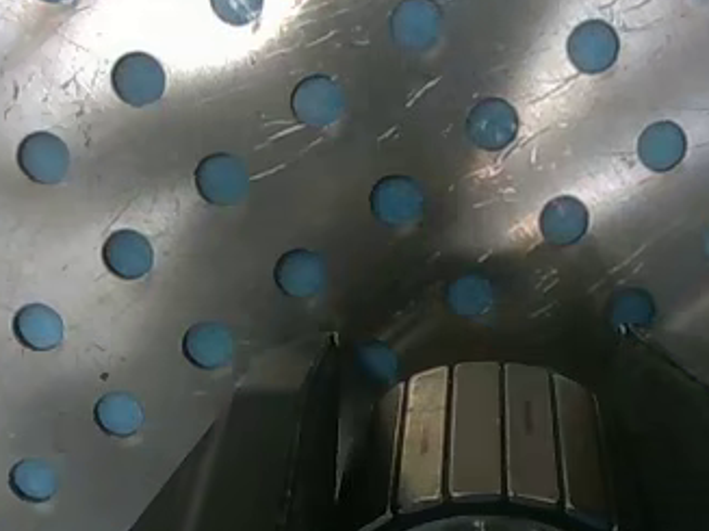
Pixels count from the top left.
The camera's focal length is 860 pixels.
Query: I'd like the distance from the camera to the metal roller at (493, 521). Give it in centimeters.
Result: Approximately 8.7 centimetres
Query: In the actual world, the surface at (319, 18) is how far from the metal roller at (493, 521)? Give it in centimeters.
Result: Approximately 5.9 centimetres
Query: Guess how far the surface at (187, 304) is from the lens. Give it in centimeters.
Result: Approximately 10.4 centimetres
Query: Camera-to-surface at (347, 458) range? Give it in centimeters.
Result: Approximately 10.6 centimetres
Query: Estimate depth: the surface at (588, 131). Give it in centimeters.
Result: Approximately 9.9 centimetres
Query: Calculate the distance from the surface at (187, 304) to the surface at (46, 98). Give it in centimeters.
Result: Approximately 2.9 centimetres
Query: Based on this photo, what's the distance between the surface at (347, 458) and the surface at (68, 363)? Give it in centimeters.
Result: Approximately 3.7 centimetres
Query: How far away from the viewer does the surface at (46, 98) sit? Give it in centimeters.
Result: Approximately 9.9 centimetres
